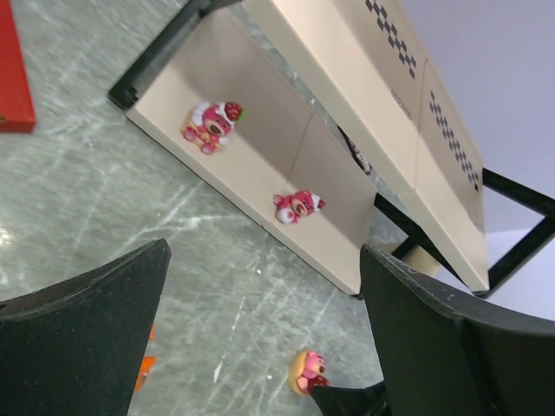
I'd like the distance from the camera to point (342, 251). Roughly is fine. ~59 cm
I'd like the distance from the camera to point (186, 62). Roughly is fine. ~43 cm
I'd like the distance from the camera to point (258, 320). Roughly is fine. ~46 cm
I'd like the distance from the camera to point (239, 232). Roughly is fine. ~47 cm
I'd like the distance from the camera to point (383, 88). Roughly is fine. ~34 cm
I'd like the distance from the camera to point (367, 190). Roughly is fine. ~69 cm
